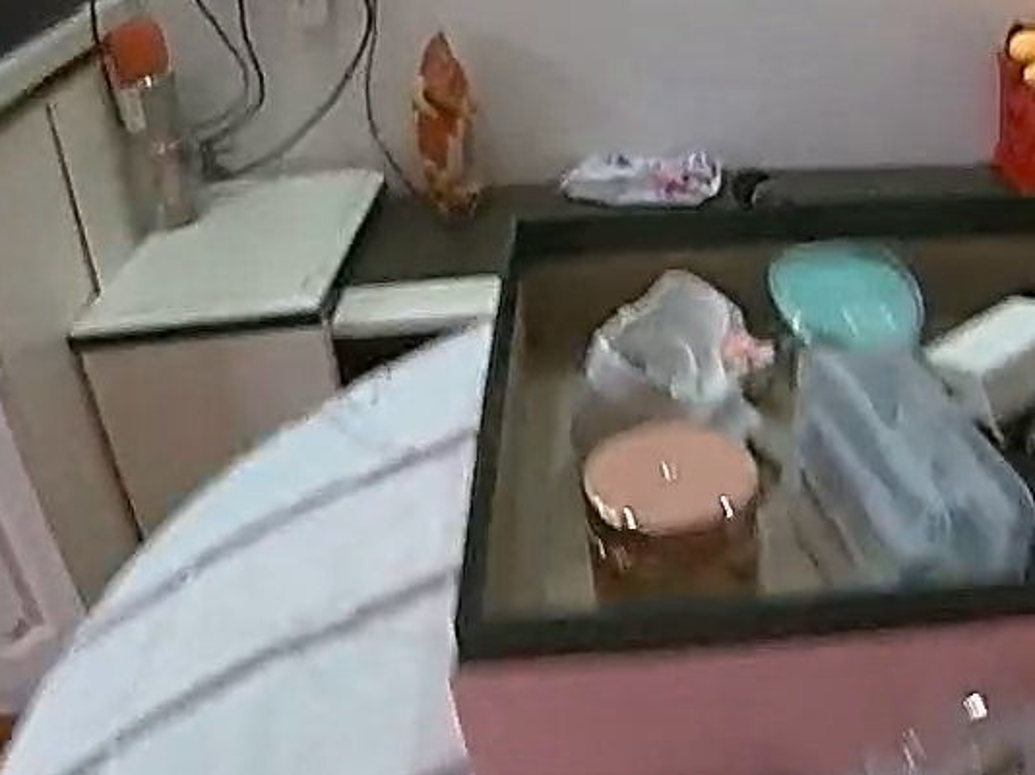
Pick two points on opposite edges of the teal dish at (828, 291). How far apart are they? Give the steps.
True size: about 5.7 cm
Opposite edges: (770, 296), (921, 296)
Size in the image = 921 - 770 = 151 px
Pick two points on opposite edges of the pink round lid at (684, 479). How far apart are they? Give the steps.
True size: about 4.5 cm
Opposite edges: (584, 479), (758, 479)
Size in the image = 758 - 584 = 174 px
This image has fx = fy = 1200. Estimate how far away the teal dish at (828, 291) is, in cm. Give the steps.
Depth = focal length * true size / size in the image = 1200 * 5.7 / 151 = 45.3 cm
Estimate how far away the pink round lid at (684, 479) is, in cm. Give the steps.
Depth = focal length * true size / size in the image = 1200 * 4.5 / 174 = 31.0 cm
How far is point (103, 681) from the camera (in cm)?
32.8
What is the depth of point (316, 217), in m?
1.361
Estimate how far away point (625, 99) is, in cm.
145.4
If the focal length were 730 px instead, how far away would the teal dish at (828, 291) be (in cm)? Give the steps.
Depth = focal length * true size / size in the image = 730 * 5.7 / 151 = 27.6 cm
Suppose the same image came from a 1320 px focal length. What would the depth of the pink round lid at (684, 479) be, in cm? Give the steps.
Depth = focal length * true size / size in the image = 1320 * 4.5 / 174 = 34.1 cm
